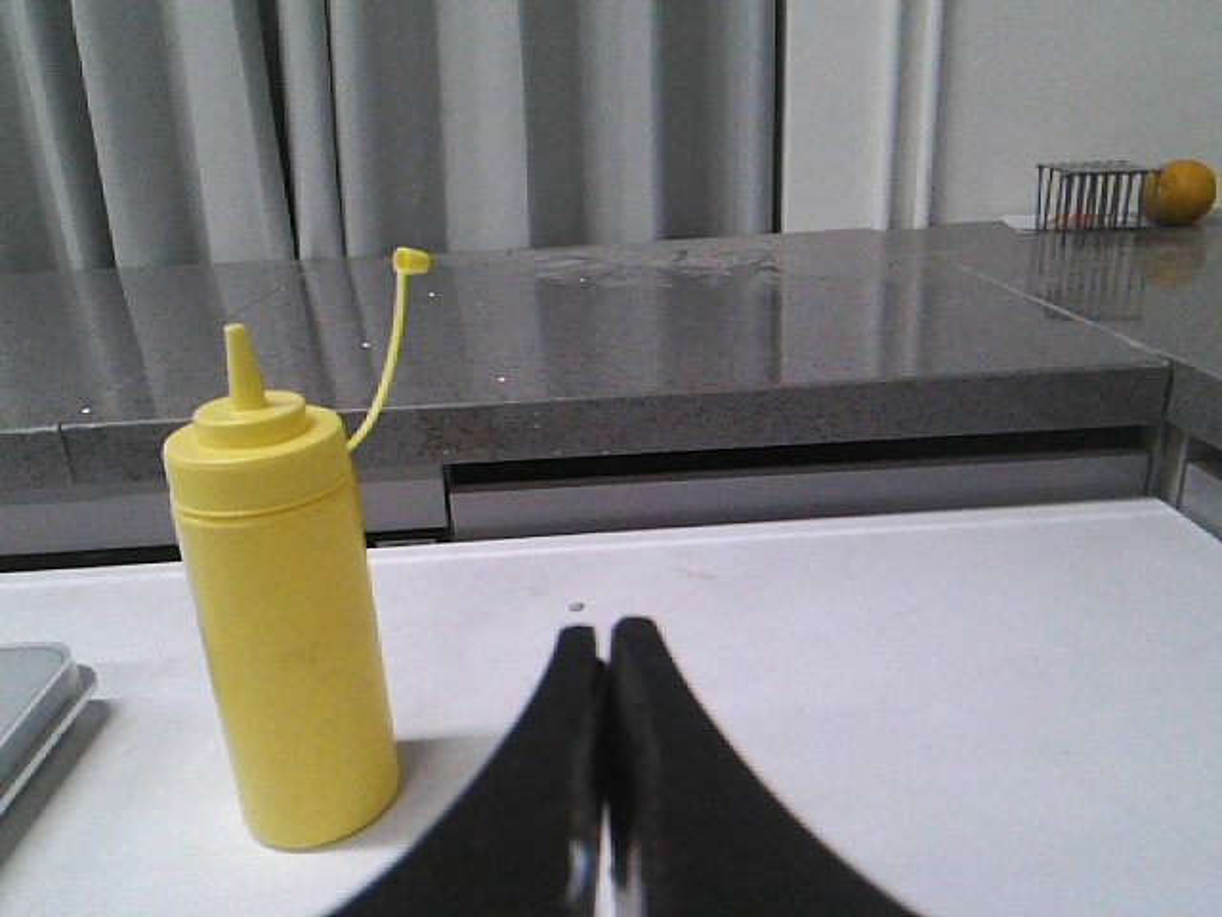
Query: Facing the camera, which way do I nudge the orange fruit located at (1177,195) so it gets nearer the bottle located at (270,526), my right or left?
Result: right
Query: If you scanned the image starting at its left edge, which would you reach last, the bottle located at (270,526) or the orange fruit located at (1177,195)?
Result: the orange fruit
